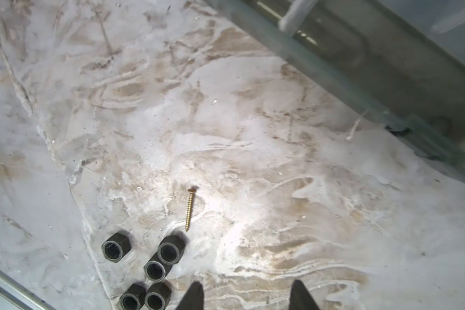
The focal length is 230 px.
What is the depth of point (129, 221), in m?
0.213
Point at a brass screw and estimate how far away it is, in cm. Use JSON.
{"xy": [191, 190], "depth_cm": 19.6}
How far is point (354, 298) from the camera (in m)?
0.200
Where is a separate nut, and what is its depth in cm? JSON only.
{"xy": [116, 245], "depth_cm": 21.1}
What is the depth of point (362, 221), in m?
0.187
